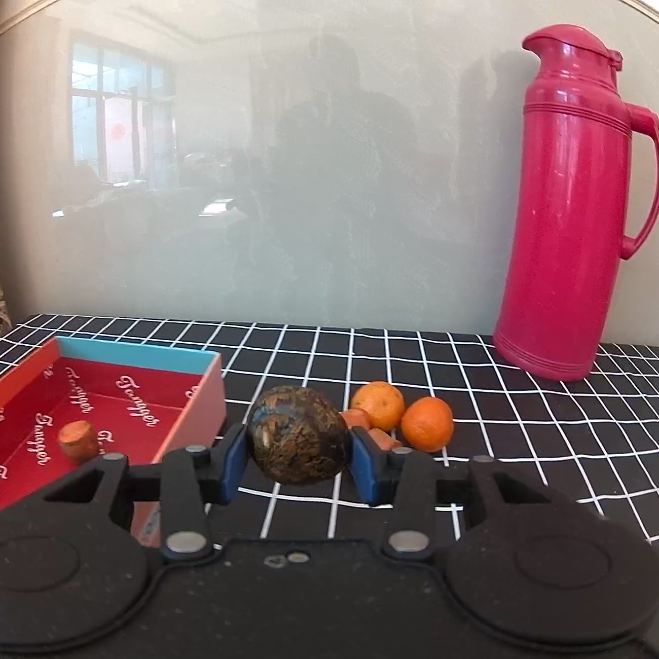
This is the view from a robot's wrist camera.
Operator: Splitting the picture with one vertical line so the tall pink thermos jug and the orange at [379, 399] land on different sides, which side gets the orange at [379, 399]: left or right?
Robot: left
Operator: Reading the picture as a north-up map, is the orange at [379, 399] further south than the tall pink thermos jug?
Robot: yes
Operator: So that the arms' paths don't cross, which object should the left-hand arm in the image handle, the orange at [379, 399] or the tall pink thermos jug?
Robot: the orange
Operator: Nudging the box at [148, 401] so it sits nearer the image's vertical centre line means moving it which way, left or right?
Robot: right
